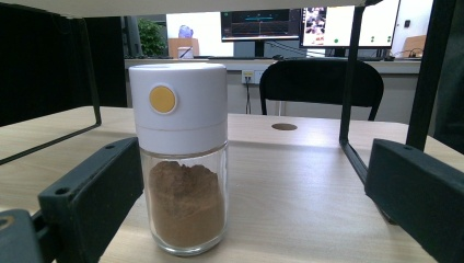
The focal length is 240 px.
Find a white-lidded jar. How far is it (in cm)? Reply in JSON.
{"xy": [180, 90], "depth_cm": 12.5}
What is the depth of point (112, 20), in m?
1.311
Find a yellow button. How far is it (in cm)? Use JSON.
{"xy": [161, 94], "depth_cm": 12.5}
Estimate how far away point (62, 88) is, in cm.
144.6
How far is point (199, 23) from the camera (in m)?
4.476
